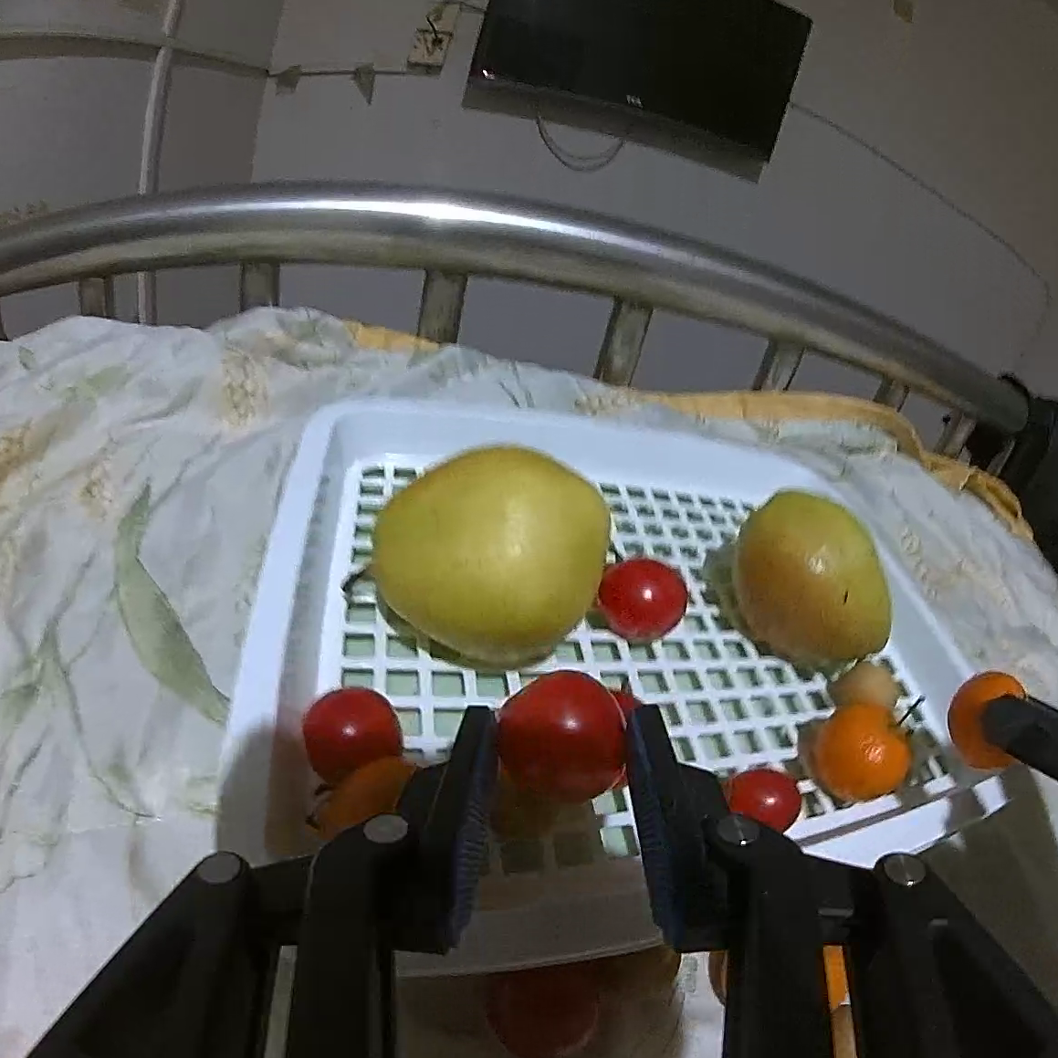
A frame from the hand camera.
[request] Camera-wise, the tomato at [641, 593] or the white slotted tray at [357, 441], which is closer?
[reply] tomato
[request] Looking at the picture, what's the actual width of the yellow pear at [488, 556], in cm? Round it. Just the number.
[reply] 7
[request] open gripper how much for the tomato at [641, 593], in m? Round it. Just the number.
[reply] 0.03
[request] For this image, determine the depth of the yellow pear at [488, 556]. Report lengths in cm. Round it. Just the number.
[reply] 16
